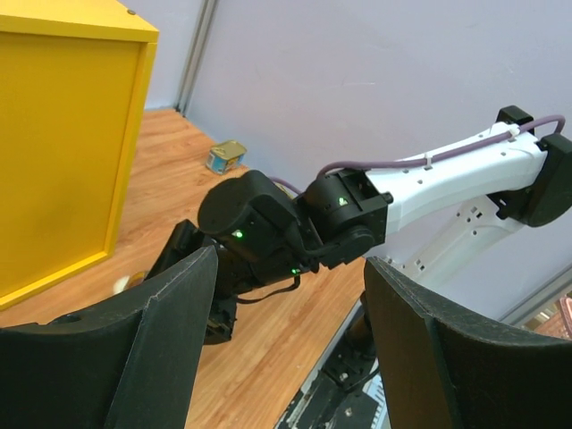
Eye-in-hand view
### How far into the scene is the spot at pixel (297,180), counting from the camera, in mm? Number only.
935

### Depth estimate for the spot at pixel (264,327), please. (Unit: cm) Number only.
56.5

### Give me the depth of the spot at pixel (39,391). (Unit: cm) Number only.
5.0

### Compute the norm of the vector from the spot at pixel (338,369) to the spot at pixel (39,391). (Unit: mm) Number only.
560

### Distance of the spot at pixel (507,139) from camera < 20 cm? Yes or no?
no

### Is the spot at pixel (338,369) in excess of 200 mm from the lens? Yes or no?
yes

